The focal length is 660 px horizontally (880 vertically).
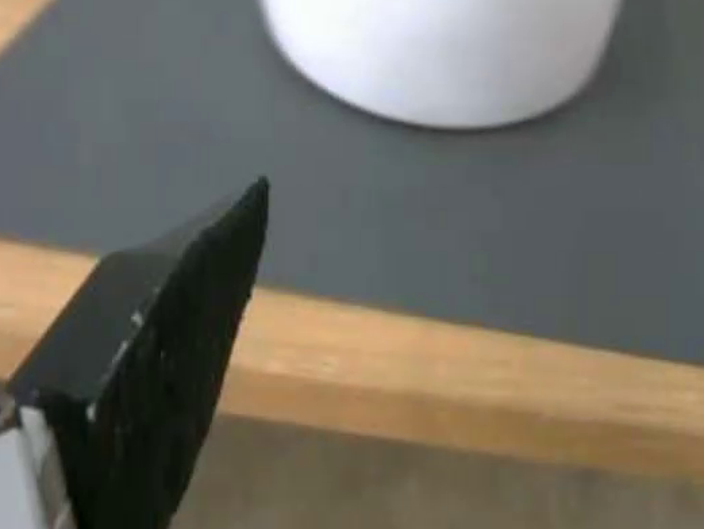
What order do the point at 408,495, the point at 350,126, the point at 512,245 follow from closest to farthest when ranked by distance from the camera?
the point at 512,245
the point at 350,126
the point at 408,495

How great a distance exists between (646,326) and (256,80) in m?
0.198

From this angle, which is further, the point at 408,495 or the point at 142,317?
the point at 408,495

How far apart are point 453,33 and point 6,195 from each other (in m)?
0.179

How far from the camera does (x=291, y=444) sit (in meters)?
1.145

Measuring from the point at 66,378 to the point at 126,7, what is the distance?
307mm

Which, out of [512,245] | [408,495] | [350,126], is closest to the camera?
[512,245]

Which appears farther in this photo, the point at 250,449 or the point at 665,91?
the point at 250,449

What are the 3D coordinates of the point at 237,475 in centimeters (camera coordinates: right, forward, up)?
(-17.8, 110.7, -25.3)

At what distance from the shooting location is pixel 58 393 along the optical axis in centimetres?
8.4

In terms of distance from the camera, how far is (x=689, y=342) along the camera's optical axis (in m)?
0.229

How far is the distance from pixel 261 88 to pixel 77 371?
243 millimetres

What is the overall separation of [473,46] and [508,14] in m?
0.018

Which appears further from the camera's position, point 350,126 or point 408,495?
point 408,495

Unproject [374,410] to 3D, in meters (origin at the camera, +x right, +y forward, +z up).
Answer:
(0.009, 0.229, -0.038)

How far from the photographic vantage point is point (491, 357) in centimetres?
22.8

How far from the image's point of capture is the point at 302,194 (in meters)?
0.275

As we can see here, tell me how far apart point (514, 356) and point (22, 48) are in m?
0.257

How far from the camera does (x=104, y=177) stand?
0.279 m

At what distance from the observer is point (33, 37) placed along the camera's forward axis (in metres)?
0.340

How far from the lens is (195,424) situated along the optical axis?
0.107 meters

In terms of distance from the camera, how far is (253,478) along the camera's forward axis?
3.630 feet

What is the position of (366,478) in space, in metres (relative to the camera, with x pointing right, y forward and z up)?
(0.028, 1.096, -0.262)
